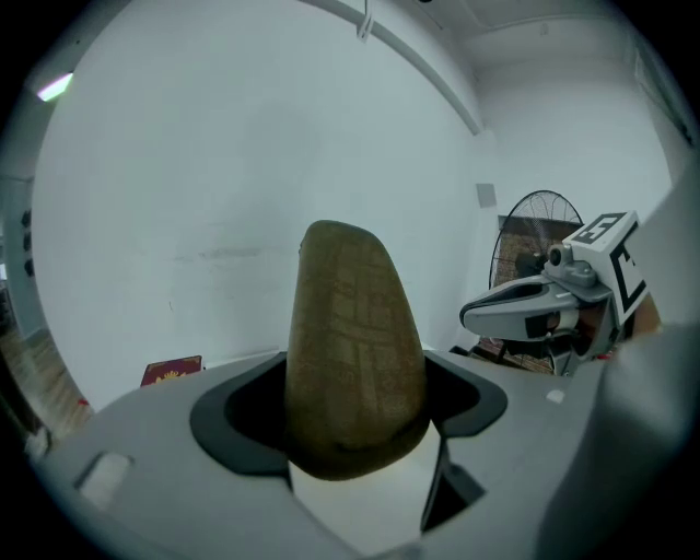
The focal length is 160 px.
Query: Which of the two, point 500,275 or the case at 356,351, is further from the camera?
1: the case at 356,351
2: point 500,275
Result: 2
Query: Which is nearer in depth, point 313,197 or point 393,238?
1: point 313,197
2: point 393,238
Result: 1
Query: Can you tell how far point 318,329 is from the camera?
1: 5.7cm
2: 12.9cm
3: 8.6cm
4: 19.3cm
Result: 3
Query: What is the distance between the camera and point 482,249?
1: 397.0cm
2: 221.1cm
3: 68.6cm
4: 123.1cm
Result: 4
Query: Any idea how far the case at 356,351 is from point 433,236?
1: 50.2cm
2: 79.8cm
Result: 2
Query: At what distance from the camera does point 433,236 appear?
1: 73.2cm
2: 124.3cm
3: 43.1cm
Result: 1
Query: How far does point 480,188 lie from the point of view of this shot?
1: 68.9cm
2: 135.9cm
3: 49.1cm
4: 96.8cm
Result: 4
